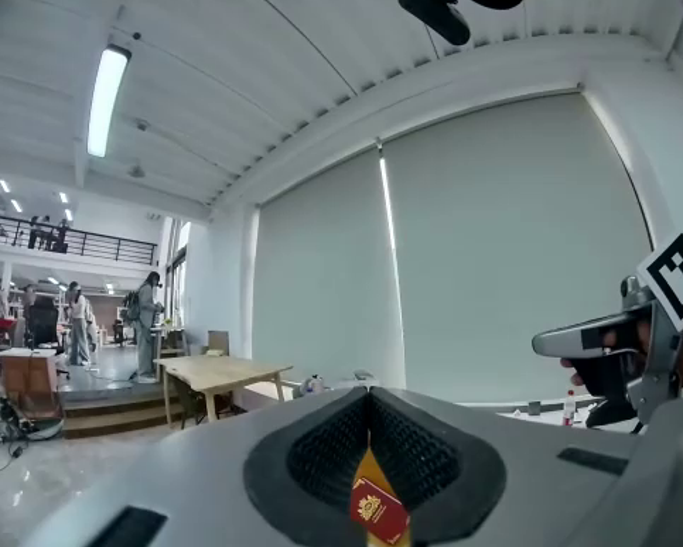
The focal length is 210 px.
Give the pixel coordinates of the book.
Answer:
[376, 512]

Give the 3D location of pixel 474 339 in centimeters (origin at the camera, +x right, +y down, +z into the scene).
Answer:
(80.7, 40.9, 112.7)

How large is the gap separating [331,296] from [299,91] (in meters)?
1.75

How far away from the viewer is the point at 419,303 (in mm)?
1365

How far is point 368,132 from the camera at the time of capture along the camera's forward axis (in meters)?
1.62

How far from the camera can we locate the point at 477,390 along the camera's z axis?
3.502 feet

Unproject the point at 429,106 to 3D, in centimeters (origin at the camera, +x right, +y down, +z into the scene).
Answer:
(63.6, -128.9, 131.4)

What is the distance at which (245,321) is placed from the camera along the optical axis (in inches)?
92.34

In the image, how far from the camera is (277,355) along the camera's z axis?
2.15 metres

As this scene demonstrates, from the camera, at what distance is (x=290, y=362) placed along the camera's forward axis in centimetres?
203.5

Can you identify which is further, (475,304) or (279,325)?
(279,325)

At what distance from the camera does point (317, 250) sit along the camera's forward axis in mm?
1975

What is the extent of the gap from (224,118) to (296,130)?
69.5 cm

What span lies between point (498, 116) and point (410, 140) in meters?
0.71

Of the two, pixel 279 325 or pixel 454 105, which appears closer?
pixel 454 105

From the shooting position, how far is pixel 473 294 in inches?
45.91

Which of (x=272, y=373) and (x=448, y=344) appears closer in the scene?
(x=448, y=344)

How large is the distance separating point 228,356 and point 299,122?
2530 millimetres
